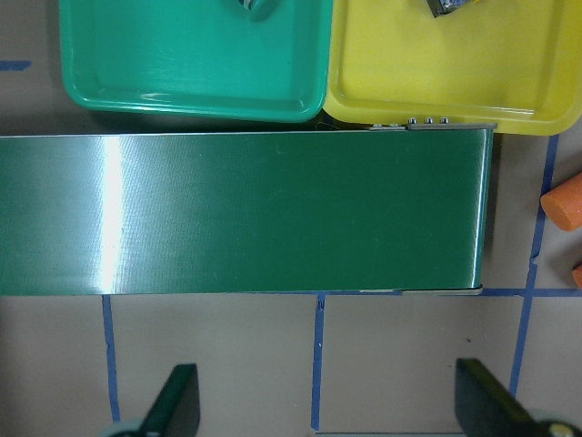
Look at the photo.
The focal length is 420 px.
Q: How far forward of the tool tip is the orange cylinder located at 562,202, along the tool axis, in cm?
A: 27.2
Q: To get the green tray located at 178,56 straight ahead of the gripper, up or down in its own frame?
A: up
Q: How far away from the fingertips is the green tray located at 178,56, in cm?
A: 36.0
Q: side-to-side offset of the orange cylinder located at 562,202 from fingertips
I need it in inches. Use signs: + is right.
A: 10.2
